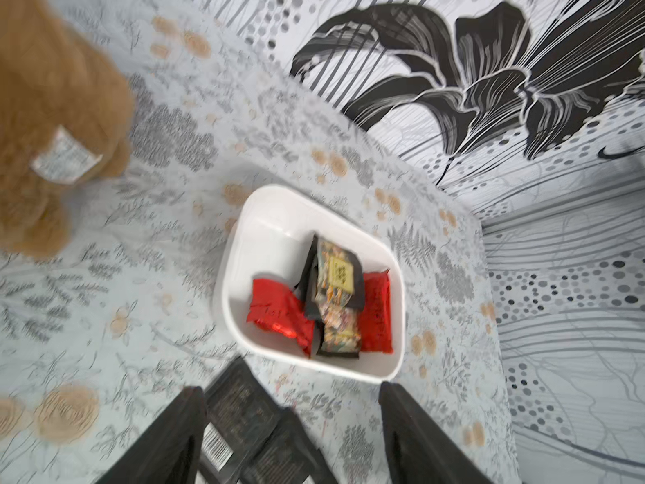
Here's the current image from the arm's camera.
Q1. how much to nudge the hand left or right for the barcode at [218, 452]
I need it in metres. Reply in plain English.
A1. It comes to 0.063 meters left.

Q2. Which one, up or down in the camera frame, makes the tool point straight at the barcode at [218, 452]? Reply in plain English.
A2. Down, in the camera frame.

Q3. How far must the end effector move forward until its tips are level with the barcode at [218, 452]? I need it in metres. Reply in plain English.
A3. Something like 0.082 meters.

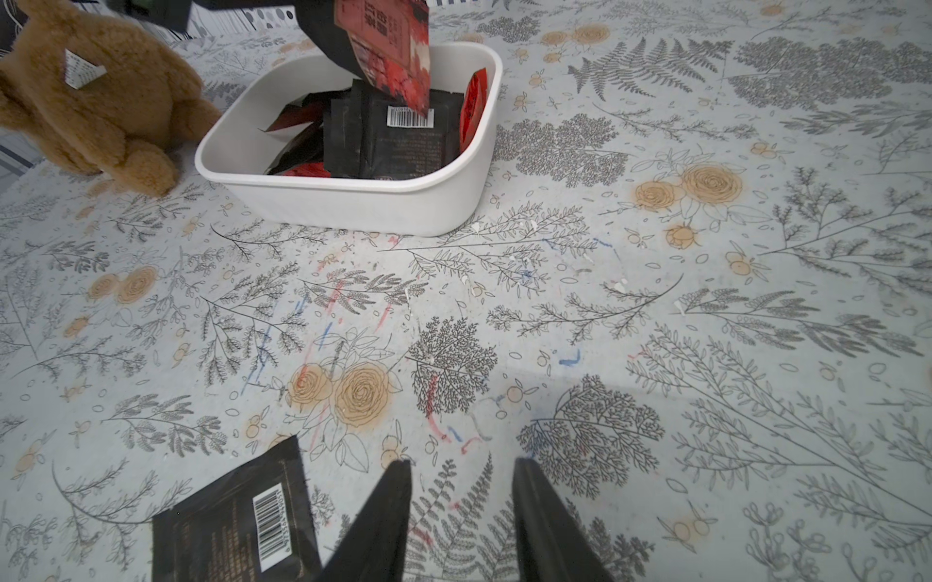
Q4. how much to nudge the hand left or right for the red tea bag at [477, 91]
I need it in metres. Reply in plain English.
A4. It comes to 0.010 meters right.

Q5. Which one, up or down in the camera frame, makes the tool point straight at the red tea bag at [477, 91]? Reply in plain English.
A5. Up, in the camera frame.

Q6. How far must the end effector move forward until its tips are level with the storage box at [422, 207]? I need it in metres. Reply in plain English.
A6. Something like 0.163 meters.

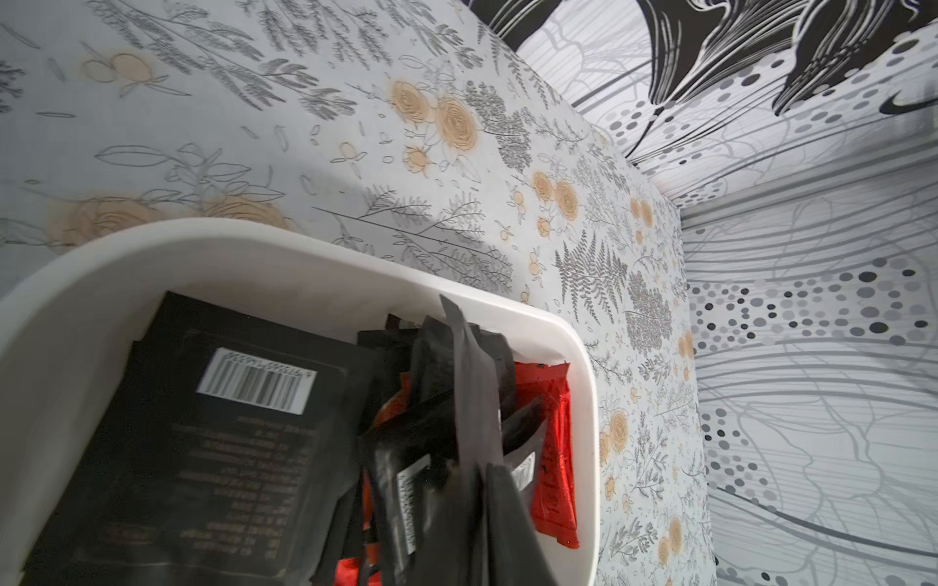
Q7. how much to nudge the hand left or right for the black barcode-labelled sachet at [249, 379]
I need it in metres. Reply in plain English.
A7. It comes to 0.085 meters left.

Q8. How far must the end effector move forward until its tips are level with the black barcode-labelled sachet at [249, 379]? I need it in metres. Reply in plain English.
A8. Something like 0.035 meters.

